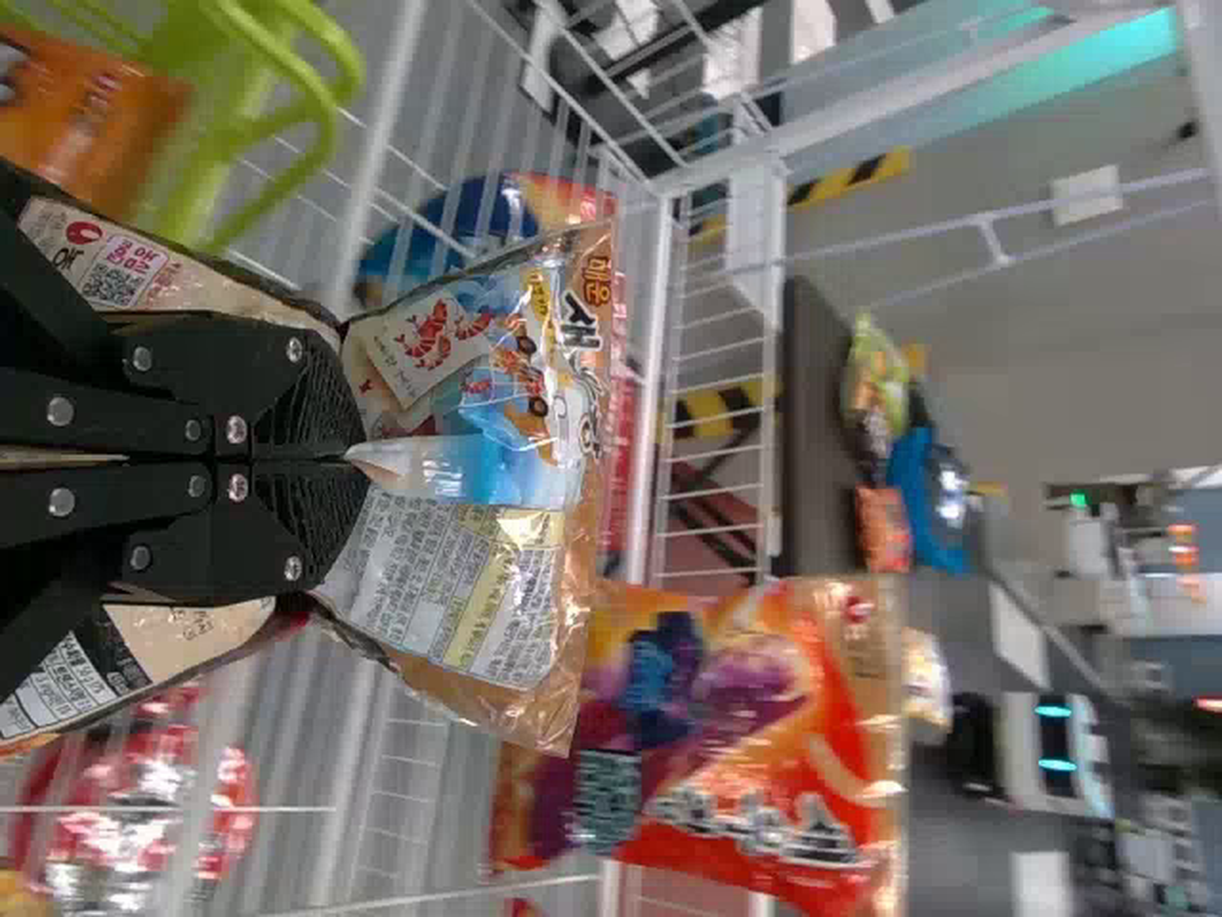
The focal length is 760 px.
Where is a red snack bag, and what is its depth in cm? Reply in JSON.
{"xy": [736, 759], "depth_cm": 33.3}
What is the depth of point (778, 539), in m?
1.22
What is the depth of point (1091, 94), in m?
1.68
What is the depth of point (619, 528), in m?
0.52
